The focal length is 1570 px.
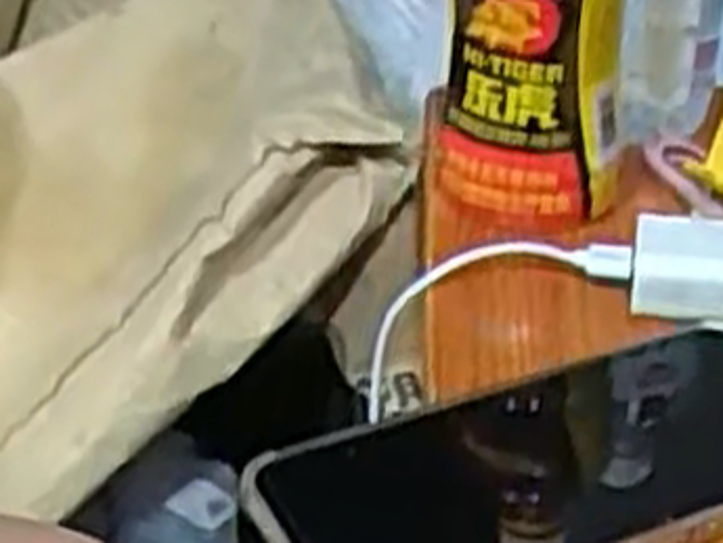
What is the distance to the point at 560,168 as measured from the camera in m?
0.556

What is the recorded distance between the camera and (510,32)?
54.3 centimetres

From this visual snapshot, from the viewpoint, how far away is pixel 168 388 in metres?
0.692

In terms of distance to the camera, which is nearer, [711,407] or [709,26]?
[709,26]

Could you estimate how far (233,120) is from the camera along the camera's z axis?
799 mm

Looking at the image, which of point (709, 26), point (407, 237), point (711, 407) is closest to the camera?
point (709, 26)

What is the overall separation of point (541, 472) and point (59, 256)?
0.299 m

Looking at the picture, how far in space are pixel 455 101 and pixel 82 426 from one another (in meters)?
0.237

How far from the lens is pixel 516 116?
22.05 inches

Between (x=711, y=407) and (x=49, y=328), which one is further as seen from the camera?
(x=49, y=328)

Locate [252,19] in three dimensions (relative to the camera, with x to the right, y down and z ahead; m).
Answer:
(-0.058, -0.133, 0.834)

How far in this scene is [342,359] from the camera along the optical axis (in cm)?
83.7

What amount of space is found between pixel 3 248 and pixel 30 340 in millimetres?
54

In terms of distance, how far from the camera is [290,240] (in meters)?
0.714

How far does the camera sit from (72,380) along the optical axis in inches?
27.73

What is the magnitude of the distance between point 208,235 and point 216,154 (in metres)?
0.120

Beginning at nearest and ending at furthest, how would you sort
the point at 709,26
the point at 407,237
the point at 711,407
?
the point at 709,26, the point at 711,407, the point at 407,237

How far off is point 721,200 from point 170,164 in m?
0.331

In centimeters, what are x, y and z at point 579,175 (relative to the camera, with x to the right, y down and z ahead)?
(7.9, -3.5, 56.7)

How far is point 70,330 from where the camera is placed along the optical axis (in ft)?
2.618

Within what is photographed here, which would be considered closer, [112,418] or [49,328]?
[112,418]

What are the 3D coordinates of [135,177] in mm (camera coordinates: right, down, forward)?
(-115, -49, 816)
